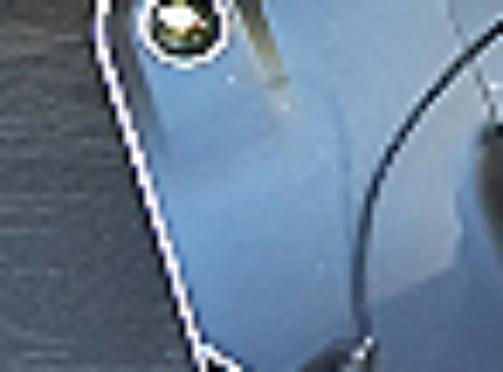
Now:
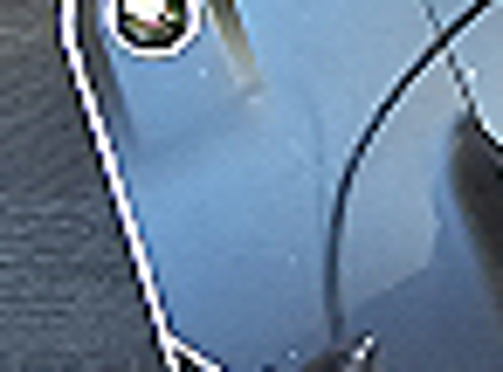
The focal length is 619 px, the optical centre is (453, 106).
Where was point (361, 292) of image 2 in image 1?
[387, 296]
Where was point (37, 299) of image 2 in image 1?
[55, 304]
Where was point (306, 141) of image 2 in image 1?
[334, 149]
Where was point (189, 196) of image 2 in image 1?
[219, 203]
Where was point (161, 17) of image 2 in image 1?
[195, 24]
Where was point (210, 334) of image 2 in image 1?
[240, 340]
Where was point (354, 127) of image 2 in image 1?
[382, 136]
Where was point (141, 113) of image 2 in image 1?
[172, 121]
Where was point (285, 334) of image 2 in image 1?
[313, 341]
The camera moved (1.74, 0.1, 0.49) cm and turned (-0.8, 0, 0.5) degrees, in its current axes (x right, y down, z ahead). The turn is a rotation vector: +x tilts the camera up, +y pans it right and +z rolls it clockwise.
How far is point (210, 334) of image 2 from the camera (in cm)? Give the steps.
Same point in image 1: (240, 340)
Lens distortion: small
Without the rotation = (240, 340) rotated by (0.8, 0, -0.5) degrees = (243, 332)
Disparity in x = 243 − 210 = 33 px
Pixels from centre = 243 − 453 = -210 px
Depth = (focal length × move right − pixels from centre × move ahead) ÷ disparity = (619 × 1.74 − (-210) × 0.49) ÷ 33 = (1077.06 − (-102.9)) ÷ 33 = 1179.96 ÷ 33 = 35.8 cm
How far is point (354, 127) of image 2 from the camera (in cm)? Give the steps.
Same point in image 1: (382, 136)
Lens distortion: small
Without the rotation = (382, 136) rotated by (0.8, 0, -0.5) degrees = (382, 128)
Disparity in x = 382 − 354 = 28 px
Pixels from centre = 382 − 453 = -71 px
Depth = (focal length × move right − pixels from centre × move ahead) ÷ disparity = (619 × 1.74 − (-71) × 0.49) ÷ 28 = (1077.06 − (-34.79)) ÷ 28 = 1111.85 ÷ 28 = 39.7 cm
